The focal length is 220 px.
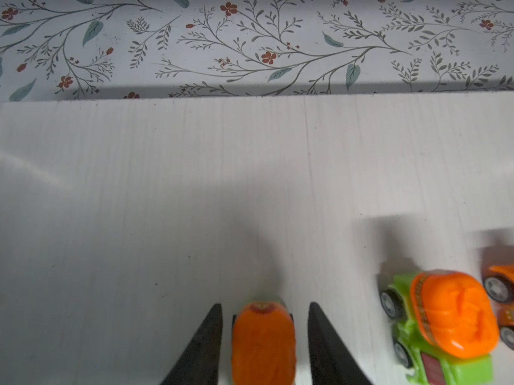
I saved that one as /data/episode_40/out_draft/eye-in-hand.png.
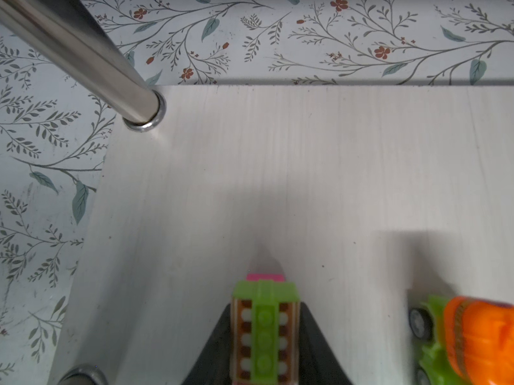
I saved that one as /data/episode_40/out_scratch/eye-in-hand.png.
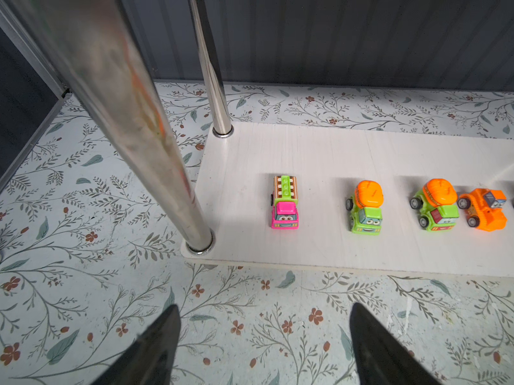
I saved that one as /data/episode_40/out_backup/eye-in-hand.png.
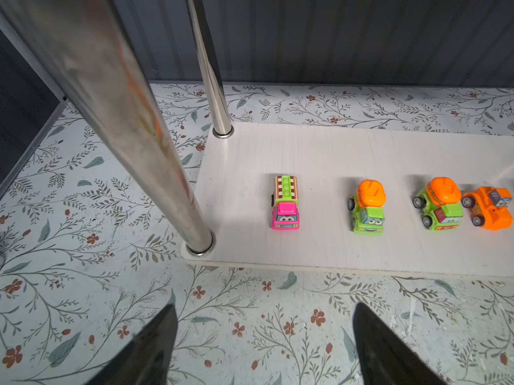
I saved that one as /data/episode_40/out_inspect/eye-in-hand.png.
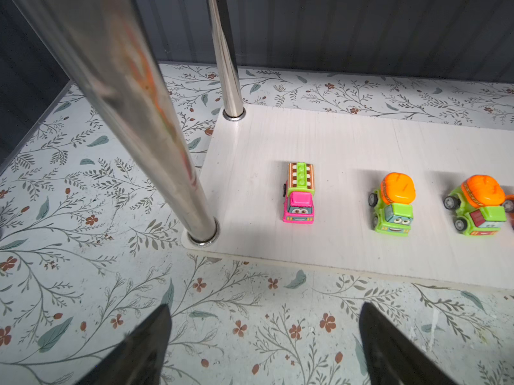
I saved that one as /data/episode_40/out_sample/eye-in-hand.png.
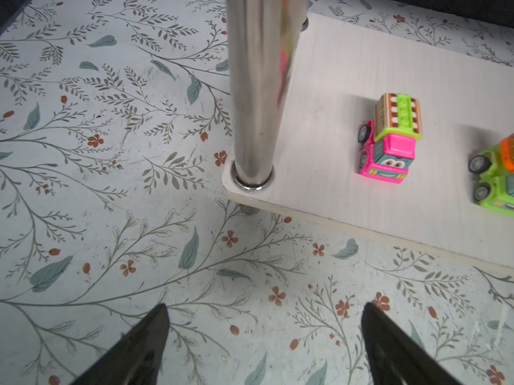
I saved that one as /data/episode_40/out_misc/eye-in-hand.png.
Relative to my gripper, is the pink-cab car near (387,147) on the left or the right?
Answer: Right
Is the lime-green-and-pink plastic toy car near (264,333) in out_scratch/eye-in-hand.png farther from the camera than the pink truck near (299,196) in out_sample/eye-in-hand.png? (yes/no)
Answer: No
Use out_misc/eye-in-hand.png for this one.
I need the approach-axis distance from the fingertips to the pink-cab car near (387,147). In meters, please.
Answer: 0.072 m
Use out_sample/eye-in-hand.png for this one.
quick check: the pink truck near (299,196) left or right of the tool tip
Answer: Right
